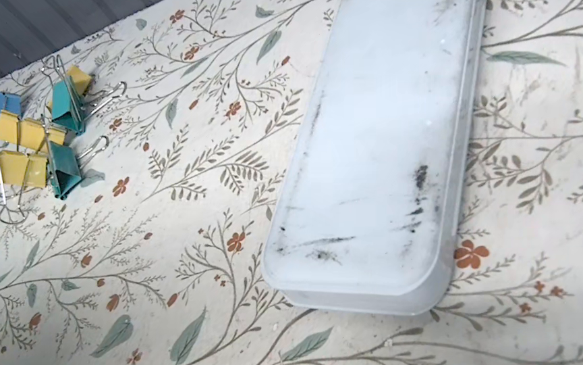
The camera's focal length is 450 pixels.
Find how much deeper point (95, 25) is than point (489, 335) in this image. In mm, please.
Answer: It's 454 mm deeper.
Please estimate how far point (298, 331) lies from point (489, 335). In mm, please.
Answer: Close to 91 mm.
What's the straight distance from point (486, 256) over to point (85, 99)? In mm, please.
Answer: Estimated: 434 mm.
